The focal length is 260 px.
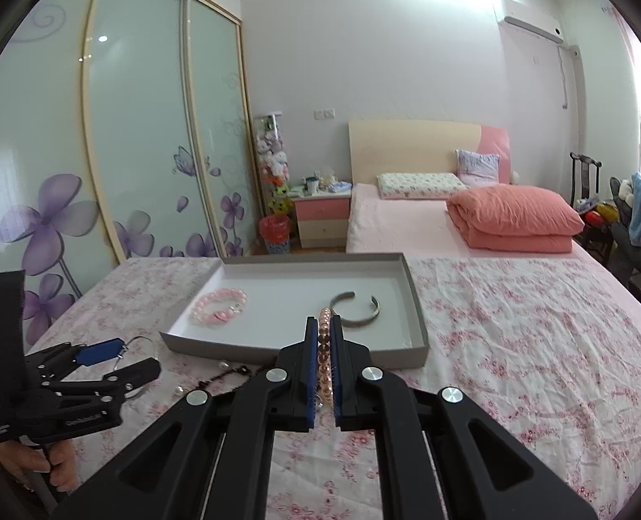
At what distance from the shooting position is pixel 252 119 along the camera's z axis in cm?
200.5

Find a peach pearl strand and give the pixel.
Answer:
[324,347]

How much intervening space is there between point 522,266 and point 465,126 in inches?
78.32

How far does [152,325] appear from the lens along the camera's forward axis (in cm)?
34.4

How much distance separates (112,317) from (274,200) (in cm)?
191.3

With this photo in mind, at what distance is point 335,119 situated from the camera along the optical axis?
6.472ft

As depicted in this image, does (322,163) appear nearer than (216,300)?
No

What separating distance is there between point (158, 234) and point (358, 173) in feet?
5.305

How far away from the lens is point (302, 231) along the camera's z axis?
213.8 centimetres

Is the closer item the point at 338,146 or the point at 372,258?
the point at 372,258

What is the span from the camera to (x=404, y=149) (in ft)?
6.356

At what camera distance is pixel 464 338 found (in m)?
0.266

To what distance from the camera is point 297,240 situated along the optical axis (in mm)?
2283

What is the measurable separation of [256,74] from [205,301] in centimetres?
231.9

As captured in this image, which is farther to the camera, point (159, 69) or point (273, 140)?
point (273, 140)

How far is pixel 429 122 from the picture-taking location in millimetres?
1800

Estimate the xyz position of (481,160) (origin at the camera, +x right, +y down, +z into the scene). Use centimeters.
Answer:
(133.7, -82.9, 172.8)

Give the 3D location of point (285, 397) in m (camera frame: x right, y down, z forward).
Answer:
(-0.010, 0.041, 0.069)
